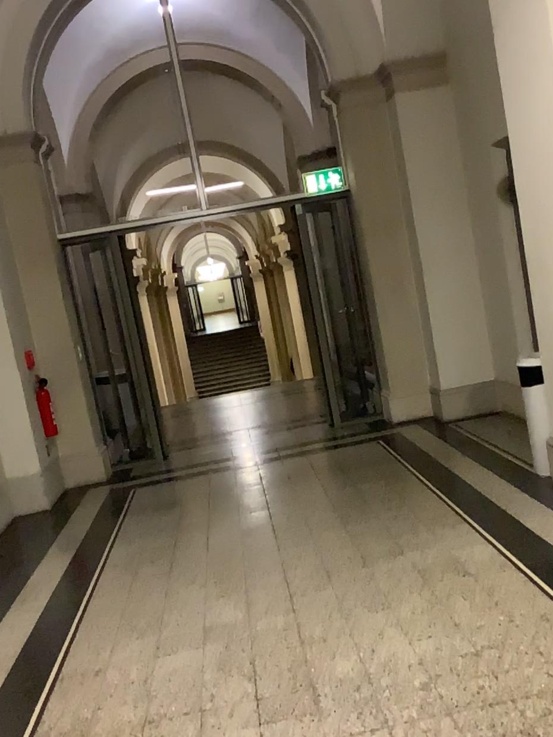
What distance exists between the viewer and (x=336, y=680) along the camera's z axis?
3.32m

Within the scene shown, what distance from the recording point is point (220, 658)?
3.73 m

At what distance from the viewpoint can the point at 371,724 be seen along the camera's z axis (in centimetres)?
294

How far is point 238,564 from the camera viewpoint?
4934 millimetres

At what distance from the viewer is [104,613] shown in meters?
4.50

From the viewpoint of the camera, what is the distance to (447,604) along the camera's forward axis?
3852mm
